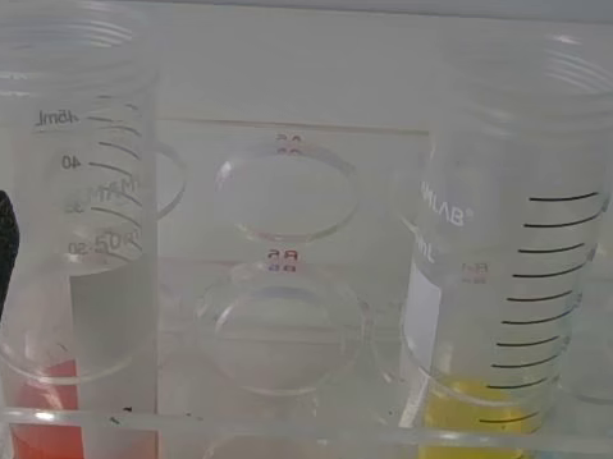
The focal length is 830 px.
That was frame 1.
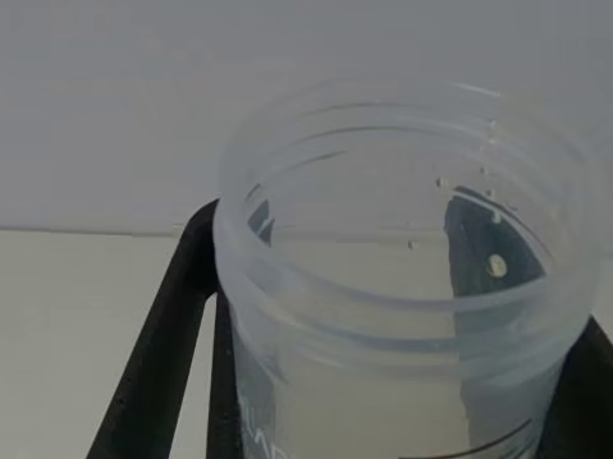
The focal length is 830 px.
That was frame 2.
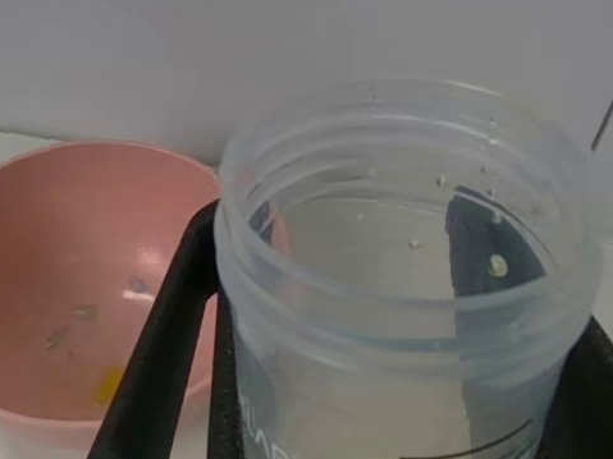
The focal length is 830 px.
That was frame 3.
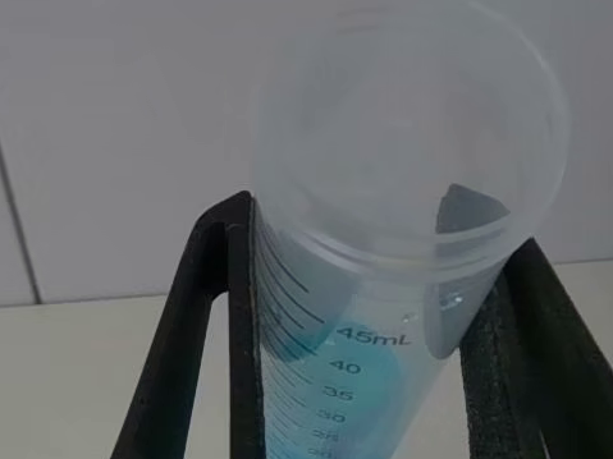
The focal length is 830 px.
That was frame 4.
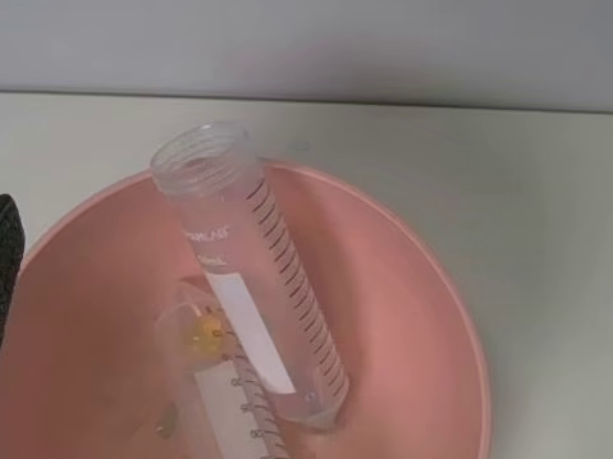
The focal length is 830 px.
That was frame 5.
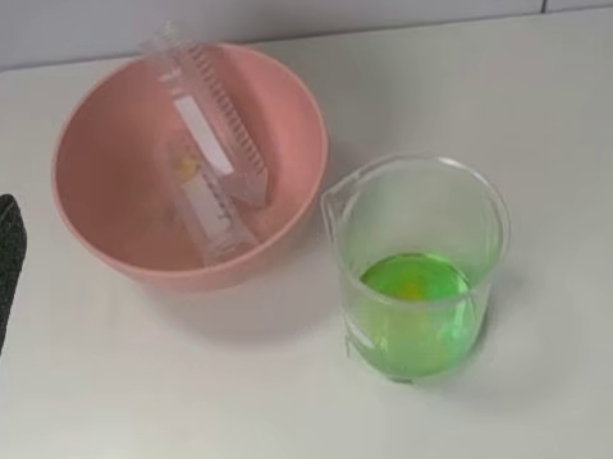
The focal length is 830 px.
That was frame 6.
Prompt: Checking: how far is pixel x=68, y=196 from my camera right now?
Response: 45.1 cm.

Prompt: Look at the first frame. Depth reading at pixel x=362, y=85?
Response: 32.0 cm.

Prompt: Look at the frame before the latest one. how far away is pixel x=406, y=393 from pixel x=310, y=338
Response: 3.8 cm.

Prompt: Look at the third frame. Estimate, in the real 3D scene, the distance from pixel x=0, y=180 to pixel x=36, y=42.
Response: 10.3 cm.

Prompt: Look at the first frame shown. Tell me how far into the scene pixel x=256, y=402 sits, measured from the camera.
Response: 21.6 cm.

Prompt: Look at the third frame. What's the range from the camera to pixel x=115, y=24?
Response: 42.3 cm.

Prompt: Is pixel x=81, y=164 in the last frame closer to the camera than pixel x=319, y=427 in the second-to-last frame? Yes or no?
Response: No.

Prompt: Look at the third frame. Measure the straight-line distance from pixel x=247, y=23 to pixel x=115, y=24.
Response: 7.0 cm.

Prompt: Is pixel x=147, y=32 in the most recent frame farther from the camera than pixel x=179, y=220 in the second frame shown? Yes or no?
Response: Yes.

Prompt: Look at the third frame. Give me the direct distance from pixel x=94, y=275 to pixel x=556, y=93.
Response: 24.9 cm.

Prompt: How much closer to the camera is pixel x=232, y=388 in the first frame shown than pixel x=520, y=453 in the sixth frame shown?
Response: 21.3 cm.

